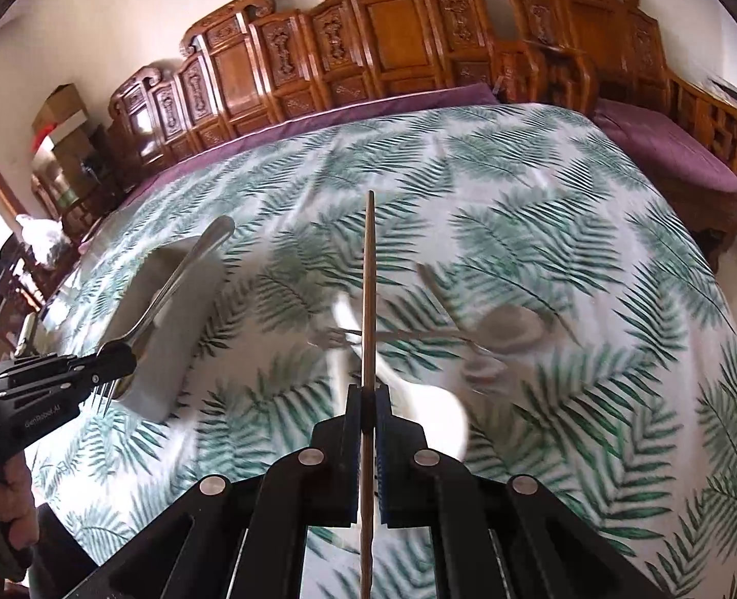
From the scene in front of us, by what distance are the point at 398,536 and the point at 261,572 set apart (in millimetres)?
145

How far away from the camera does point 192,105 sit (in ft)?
3.754

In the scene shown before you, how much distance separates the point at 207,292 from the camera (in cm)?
31.0

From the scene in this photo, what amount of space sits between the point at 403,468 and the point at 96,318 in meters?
0.587

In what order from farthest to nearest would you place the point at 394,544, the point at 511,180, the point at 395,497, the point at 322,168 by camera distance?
the point at 322,168, the point at 511,180, the point at 394,544, the point at 395,497

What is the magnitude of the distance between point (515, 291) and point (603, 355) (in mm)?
90

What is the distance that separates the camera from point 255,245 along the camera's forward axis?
367mm

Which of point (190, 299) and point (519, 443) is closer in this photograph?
point (519, 443)

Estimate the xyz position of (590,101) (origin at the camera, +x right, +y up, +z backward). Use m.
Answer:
(0.497, 0.456, -0.471)

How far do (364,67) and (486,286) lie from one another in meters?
1.142

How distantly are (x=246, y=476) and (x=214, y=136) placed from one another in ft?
5.037

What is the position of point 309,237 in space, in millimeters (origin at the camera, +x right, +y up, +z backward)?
(-66, 70, -347)

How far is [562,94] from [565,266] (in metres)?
0.688

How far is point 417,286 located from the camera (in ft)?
0.868

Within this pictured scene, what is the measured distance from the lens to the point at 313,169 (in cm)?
46.7

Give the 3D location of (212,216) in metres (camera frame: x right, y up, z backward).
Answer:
(-0.257, 0.141, -0.467)

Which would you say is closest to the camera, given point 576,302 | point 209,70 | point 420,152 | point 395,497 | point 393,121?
point 395,497

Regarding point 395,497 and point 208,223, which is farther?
point 208,223

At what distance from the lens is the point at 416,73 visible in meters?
0.951

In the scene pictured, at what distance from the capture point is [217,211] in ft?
1.554

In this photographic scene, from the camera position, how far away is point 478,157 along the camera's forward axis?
0.382 meters

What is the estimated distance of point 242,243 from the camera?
0.376m

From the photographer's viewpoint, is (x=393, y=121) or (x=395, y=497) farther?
(x=393, y=121)
